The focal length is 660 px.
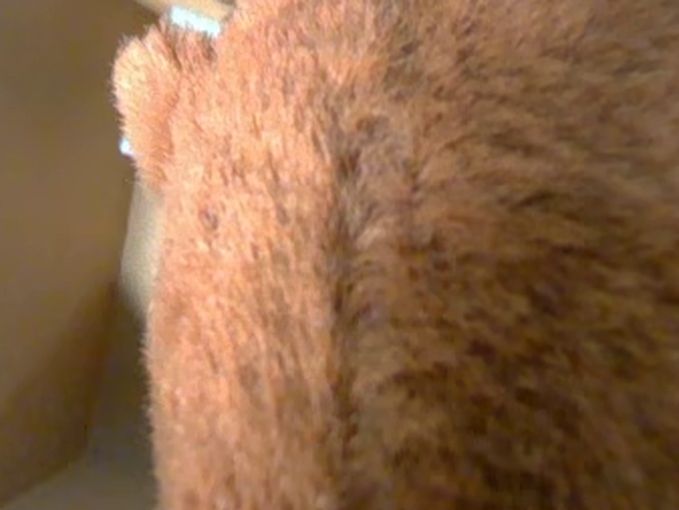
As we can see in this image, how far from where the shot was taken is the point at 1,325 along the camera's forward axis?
224 mm

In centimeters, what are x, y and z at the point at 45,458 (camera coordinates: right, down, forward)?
(-10.6, 7.4, 26.4)

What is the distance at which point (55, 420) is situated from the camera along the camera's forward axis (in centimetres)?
26.6

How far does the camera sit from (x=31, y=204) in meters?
0.221

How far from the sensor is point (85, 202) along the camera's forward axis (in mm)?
249

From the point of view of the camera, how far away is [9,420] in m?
0.239

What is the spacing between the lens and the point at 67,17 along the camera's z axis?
0.704ft

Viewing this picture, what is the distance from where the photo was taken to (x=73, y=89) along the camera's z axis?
22.6 cm

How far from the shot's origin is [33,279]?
0.233m

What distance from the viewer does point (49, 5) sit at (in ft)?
0.675

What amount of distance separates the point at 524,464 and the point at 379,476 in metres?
0.013

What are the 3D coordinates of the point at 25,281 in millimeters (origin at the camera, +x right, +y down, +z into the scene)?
(-99, 8, 230)

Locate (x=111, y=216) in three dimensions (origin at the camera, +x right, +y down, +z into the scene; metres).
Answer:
(-0.086, -0.015, 0.269)
